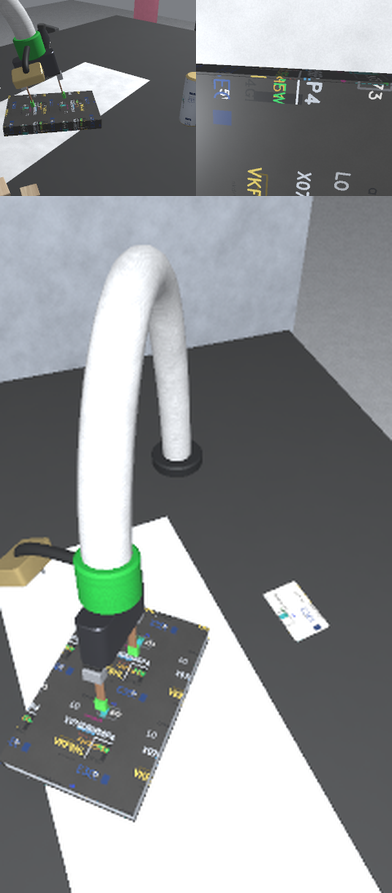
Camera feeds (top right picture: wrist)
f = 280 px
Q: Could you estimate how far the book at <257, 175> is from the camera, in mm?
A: 145mm
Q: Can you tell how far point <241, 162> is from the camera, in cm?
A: 14.4cm
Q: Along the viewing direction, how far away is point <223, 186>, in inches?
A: 5.9in
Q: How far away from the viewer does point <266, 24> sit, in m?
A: 0.153m
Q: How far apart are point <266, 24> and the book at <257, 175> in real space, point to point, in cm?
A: 8.0cm
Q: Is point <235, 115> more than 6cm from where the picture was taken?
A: yes
